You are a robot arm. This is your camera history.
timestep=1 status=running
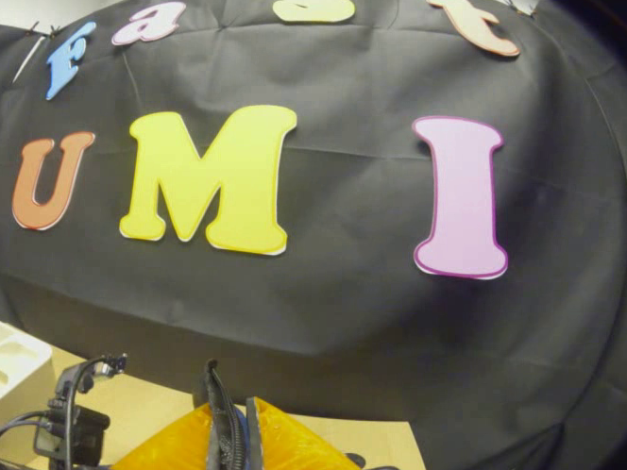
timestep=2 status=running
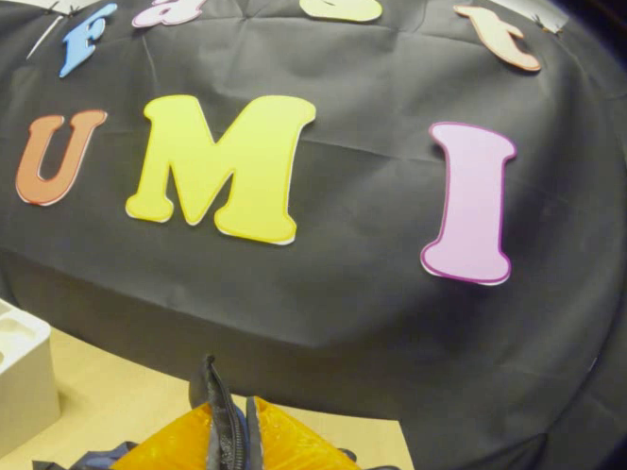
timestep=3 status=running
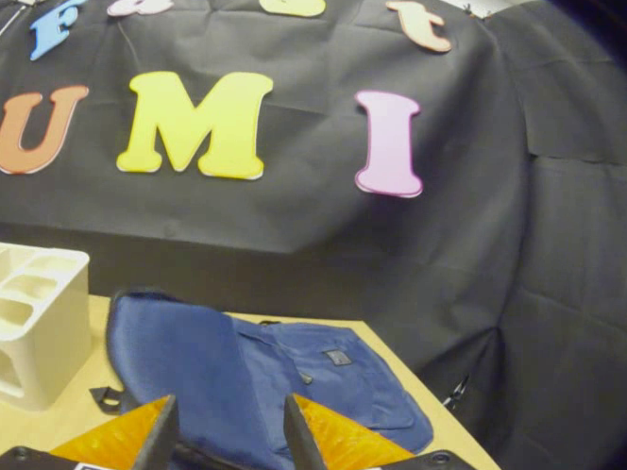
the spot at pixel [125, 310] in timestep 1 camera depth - 0.52 meters
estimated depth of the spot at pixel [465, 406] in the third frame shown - 0.73 meters
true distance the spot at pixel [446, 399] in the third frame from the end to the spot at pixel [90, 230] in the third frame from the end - 0.86 meters
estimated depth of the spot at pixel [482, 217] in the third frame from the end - 0.44 meters
